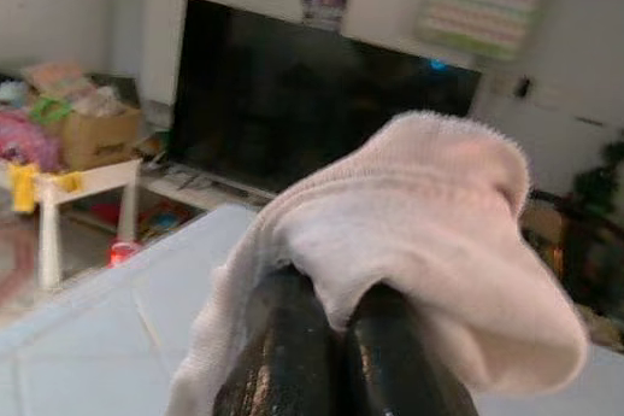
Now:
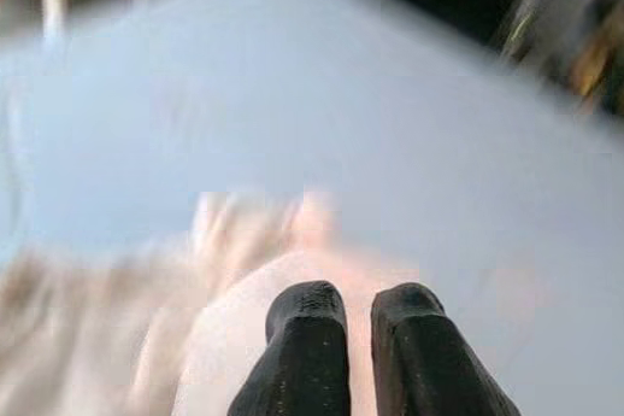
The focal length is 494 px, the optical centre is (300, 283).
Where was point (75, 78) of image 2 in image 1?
[110, 330]
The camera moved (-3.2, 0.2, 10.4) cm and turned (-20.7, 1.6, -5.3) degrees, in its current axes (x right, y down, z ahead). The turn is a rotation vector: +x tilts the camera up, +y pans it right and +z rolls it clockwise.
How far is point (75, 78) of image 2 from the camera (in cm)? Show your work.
Same point in image 1: (110, 330)
Lens distortion: small
Corrected for the turn = (110, 330) rotated by (20.7, -1.6, 5.3) degrees = (91, 128)
Parallax in y = 128 - 78 = 50 px
Pixels from centre = 128 - 283 = -155 px
Depth = (focal length * move down - pixels from centre * move ahead) / parallax = (494 * 0.2 - (-155) * 10.4) / 50 = (98.8 - (-1612)) / 50 = 1710.8 / 50 = 34.2 cm
